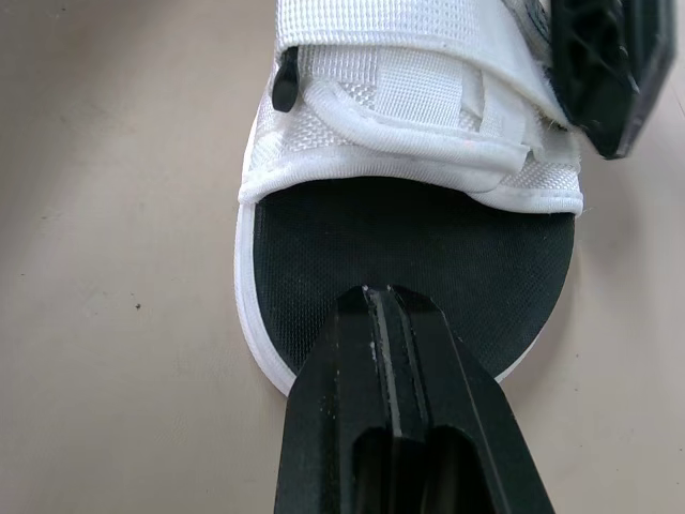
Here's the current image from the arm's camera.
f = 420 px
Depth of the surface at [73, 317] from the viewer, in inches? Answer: 3.9
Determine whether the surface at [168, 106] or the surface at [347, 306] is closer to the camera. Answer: surface at [347, 306]
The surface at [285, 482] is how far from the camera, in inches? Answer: 2.0
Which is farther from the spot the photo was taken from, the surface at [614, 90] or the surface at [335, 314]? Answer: surface at [614, 90]
